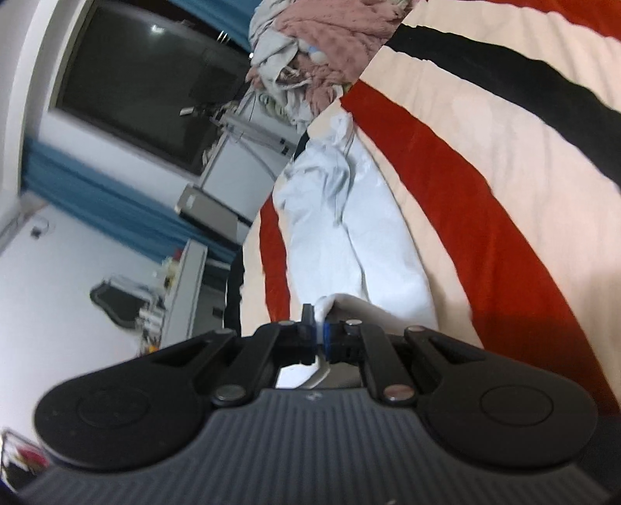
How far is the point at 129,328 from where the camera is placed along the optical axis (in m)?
1.47

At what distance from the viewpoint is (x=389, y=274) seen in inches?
13.74

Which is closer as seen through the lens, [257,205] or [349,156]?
[349,156]

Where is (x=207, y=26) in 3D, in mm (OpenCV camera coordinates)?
(-696, -1383, 1370)

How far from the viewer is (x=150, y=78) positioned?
1485mm

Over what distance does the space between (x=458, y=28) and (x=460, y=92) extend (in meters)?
0.19

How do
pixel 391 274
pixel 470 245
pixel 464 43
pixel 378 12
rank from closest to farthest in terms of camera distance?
pixel 470 245 < pixel 391 274 < pixel 464 43 < pixel 378 12

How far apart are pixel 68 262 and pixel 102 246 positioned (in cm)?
33.5

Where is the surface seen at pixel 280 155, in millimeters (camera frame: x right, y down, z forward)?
(-218, -533, 1733)

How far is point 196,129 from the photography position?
5.821 feet

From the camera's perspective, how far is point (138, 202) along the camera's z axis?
1810 mm

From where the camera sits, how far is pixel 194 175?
1931 millimetres

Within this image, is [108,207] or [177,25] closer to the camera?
[177,25]

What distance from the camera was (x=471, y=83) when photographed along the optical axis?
14.37 inches

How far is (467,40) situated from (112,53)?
2114mm

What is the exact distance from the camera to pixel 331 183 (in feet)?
1.83

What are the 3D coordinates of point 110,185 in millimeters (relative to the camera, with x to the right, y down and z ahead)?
(-1505, -409, 1694)

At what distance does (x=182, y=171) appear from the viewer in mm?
1891

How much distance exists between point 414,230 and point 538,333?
0.693ft

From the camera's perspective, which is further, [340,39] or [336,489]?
[340,39]

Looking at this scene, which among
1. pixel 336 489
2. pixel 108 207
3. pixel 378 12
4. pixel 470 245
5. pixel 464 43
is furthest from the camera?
pixel 108 207

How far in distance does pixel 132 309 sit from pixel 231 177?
3.738 ft

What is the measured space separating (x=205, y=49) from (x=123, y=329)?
6.091 feet
